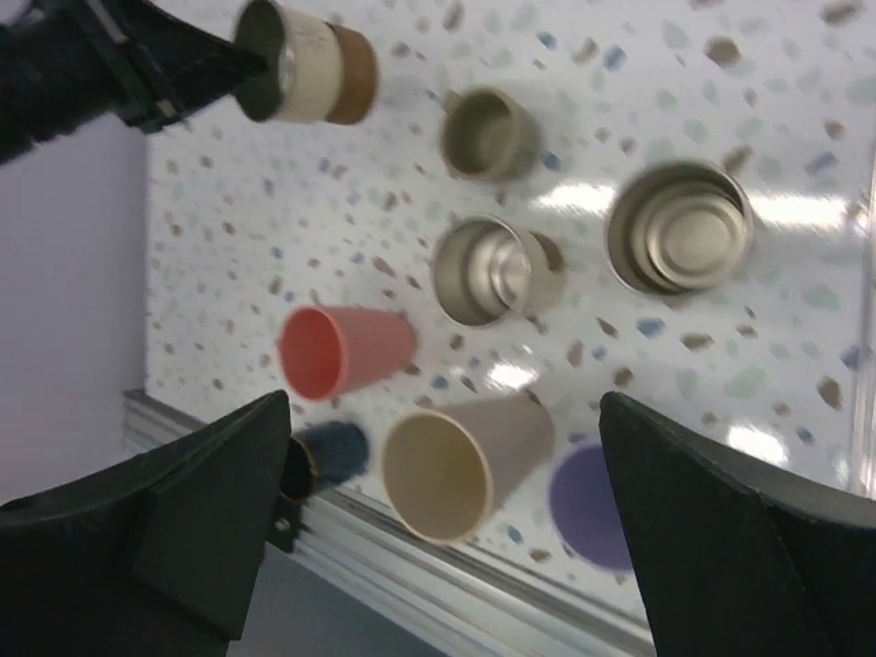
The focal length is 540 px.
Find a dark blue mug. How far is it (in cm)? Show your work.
Pixel: (326, 455)
Edge pixels: (308, 429), (333, 488)
Size in the image = sqrt((333 - 308)^2 + (488 - 429)^2) = 64 px
Actual size: about 6.0 cm
Distance from the camera = focal length * actual size / size in the image = 540 * 6.0 / 64 = 50.6 cm
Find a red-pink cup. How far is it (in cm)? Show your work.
Pixel: (320, 341)
Edge pixels: (279, 353), (412, 353)
Size in the image = 412 - 279 = 133 px
Actual size: about 11.5 cm
Distance from the camera = focal length * actual size / size in the image = 540 * 11.5 / 133 = 46.7 cm
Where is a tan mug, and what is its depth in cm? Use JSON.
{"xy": [320, 78], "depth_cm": 35.4}
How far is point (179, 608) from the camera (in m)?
0.091
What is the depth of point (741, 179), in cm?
34.3
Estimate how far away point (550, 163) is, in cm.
41.3
